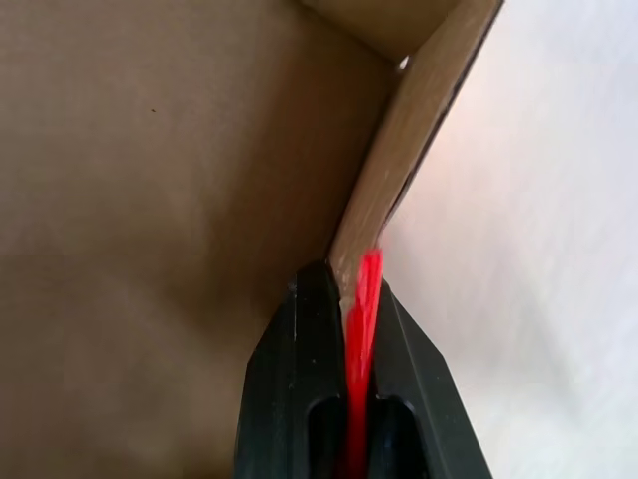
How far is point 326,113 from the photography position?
0.106 meters

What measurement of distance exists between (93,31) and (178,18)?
0.020m

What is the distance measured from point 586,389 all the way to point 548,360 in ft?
0.047

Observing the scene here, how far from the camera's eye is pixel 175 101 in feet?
0.319

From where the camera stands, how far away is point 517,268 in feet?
0.376

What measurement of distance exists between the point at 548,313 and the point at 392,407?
8.2cm

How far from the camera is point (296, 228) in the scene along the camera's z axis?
10.1 cm

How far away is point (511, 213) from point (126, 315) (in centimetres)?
10.7

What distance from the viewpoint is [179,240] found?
9.4 centimetres

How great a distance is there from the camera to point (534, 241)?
0.115 m

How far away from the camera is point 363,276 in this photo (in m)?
0.067

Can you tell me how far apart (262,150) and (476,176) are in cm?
6.1

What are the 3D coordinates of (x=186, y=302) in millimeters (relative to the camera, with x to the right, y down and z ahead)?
(-30, 15, 94)

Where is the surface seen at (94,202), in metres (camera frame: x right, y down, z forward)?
(-0.050, -0.009, 0.090)

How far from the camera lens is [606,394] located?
11.5cm

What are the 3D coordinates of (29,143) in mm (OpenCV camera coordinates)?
(-65, -22, 89)

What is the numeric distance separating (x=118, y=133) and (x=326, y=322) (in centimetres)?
6.7

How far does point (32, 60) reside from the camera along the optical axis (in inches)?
3.62
